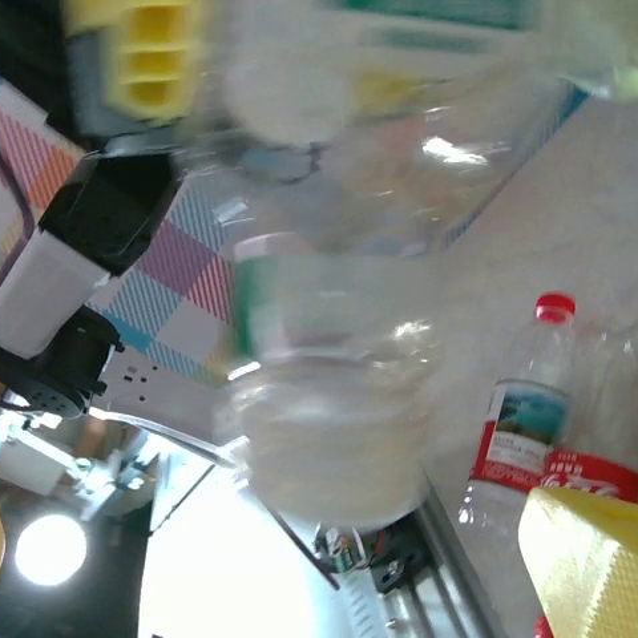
**How far off is the bottle at pixel [529, 402] from the hand's fingertips? Answer in mm. Just the number.**
402

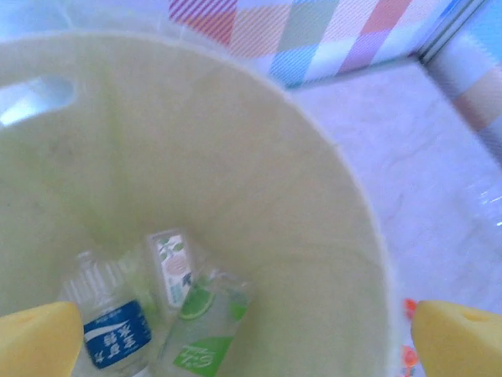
**How far off is the blue label at pixel [112, 336] from the hand's fingertips? Answer in mm. Just the number.**
288

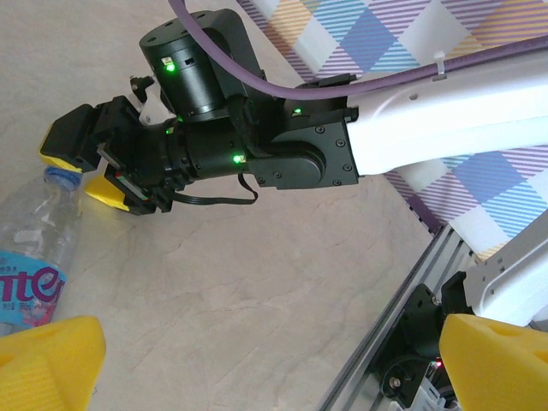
**How far off is the bottle at pixel [40, 214] from the hand's fingertips? Answer in mm. Just the number.**
279

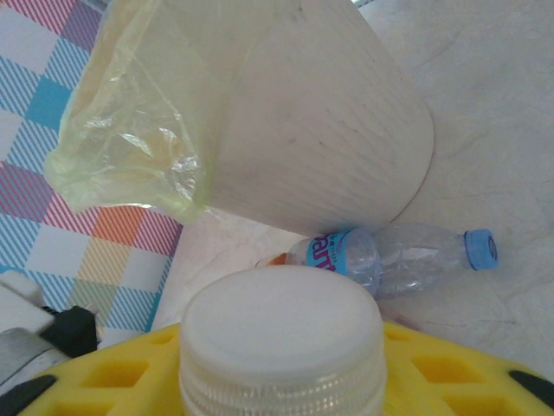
**How far off is the bottle at pixel [402, 259] from the hand's fingertips? Answer in mm. Just the number.**
236

